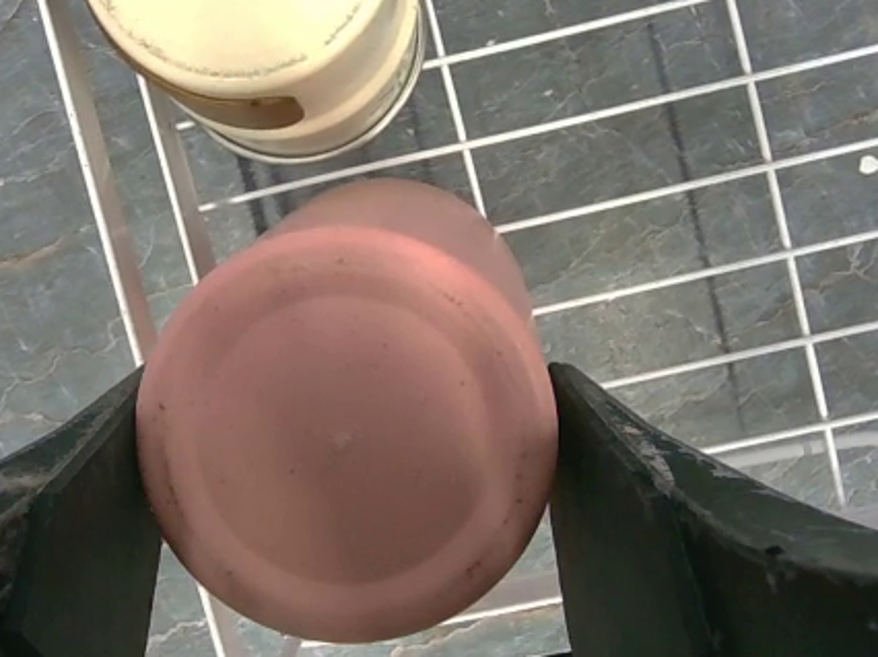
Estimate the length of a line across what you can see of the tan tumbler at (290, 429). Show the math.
Physical span ≈ 5.9 cm
Opposite edges: (140, 466), (545, 369)
Apparent span = √((545 - 140)² + (466 - 369)²) = 416 px
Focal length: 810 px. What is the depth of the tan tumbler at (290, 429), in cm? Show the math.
Distance from the camera = focal length × physical span / apparent span = 810 × 5.9 / 416 = 11.5 cm
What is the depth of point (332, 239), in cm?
10.8
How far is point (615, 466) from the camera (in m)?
0.11
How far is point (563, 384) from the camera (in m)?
0.14
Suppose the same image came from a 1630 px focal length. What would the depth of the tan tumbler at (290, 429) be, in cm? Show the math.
Distance from the camera = focal length × physical span / apparent span = 1630 × 5.9 / 416 = 23.1 cm
